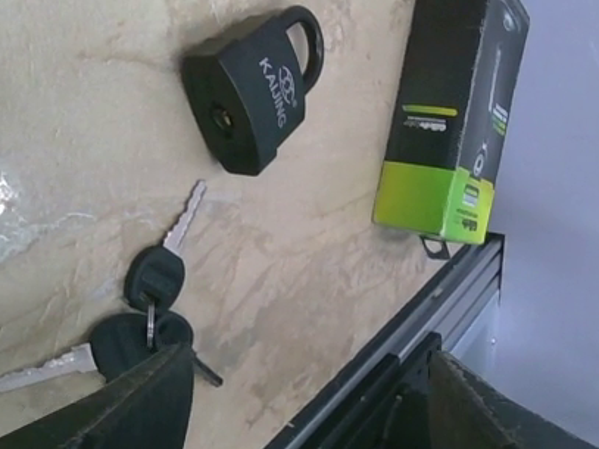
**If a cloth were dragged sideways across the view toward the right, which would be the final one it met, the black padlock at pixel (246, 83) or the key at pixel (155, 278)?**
the black padlock

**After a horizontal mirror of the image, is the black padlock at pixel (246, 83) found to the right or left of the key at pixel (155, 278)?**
left

